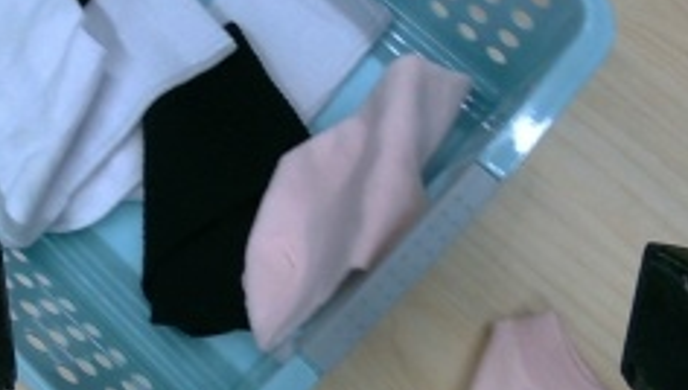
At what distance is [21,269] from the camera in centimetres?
24.0

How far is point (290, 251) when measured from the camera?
9.69 inches

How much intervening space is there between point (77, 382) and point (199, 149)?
103 mm

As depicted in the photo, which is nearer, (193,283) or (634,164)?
(193,283)

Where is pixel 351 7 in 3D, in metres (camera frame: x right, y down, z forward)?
(0.002, -0.082, 0.284)

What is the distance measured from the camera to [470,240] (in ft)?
0.916

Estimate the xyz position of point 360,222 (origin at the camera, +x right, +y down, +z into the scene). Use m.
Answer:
(0.004, 0.009, 0.202)

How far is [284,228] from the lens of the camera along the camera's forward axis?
250mm

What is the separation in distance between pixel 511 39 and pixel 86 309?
202mm

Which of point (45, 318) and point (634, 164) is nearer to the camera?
point (45, 318)

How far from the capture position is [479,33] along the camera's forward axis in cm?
26.4

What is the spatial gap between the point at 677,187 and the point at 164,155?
0.704ft

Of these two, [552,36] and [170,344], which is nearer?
[552,36]

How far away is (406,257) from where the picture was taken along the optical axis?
19.4 cm

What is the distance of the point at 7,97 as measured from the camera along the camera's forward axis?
0.850ft

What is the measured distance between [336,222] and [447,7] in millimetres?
103

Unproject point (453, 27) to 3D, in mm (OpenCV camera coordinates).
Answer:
(44, -69, 274)

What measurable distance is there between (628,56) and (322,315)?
182 mm

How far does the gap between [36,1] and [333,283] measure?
18.7cm

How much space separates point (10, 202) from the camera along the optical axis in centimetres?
23.8

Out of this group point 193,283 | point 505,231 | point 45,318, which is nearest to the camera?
point 45,318

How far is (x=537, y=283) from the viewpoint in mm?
277

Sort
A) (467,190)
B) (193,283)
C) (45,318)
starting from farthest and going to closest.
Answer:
1. (193,283)
2. (45,318)
3. (467,190)
